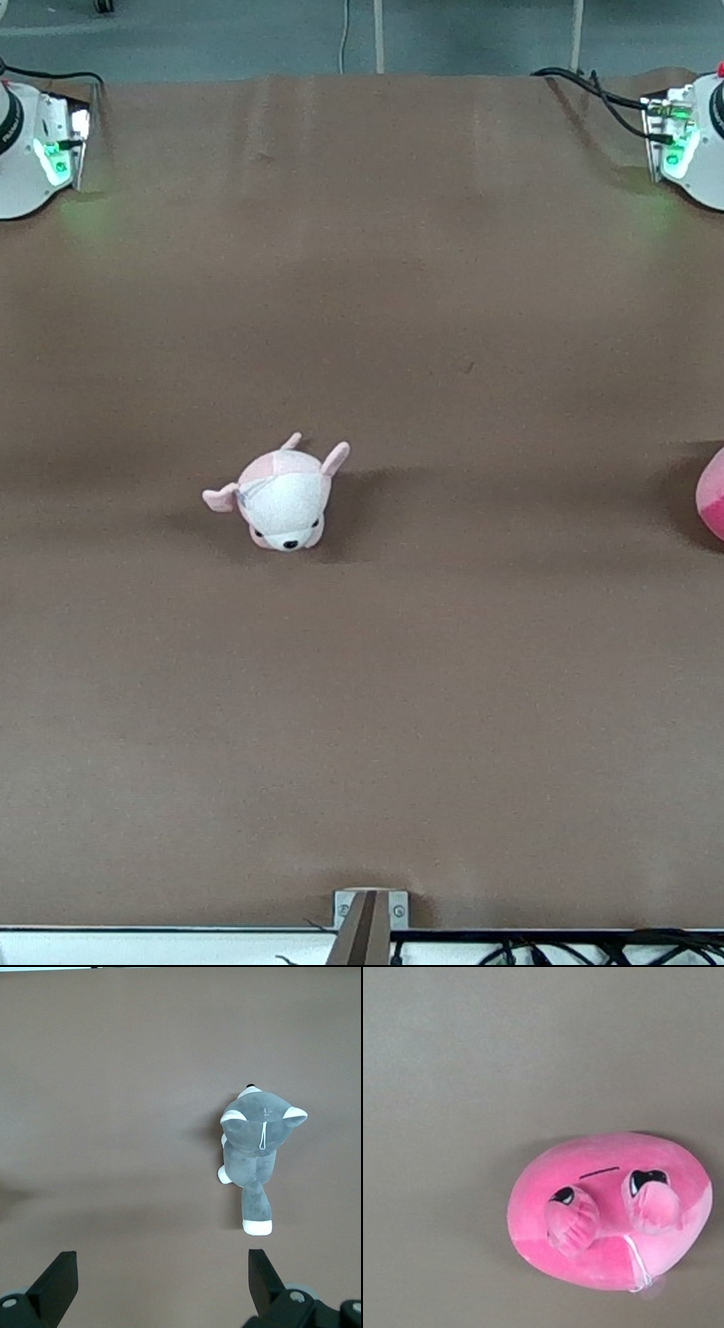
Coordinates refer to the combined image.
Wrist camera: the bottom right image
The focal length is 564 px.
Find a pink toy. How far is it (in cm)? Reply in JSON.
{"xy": [608, 1210], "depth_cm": 44.8}
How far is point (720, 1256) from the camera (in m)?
0.613
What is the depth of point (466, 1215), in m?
0.599
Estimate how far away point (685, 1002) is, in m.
0.560
